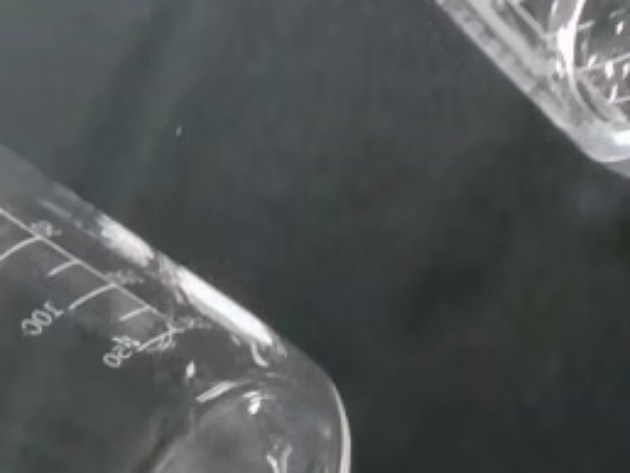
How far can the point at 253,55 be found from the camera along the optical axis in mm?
352

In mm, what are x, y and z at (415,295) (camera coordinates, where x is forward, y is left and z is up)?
(271, -18, -11)

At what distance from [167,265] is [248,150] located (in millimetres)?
89

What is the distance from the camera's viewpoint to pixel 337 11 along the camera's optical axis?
0.339 meters

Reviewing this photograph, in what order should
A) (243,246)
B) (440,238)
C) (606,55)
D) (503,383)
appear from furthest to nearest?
1. (243,246)
2. (440,238)
3. (503,383)
4. (606,55)

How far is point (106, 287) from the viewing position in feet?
0.750

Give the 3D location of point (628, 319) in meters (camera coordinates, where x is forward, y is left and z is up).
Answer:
(0.235, -0.050, -0.013)

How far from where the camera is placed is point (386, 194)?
0.960 ft

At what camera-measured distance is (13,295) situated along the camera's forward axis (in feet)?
0.697

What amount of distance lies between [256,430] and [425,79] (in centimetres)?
9.0

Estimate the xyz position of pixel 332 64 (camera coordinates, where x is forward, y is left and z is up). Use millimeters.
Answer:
(329, -4, 38)

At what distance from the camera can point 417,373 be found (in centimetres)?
26.0

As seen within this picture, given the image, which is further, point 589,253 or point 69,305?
point 589,253

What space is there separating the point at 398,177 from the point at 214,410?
0.230ft

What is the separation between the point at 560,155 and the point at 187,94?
0.406 ft

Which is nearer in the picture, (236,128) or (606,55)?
(606,55)

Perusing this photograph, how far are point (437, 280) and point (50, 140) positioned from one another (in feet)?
0.513

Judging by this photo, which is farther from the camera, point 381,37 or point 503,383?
point 381,37

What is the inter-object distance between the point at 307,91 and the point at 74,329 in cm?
12.1

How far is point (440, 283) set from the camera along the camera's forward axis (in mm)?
268

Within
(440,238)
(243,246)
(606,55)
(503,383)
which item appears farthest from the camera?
(243,246)

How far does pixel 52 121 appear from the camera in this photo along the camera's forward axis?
39.9 cm

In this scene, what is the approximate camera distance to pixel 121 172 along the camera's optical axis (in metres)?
0.362
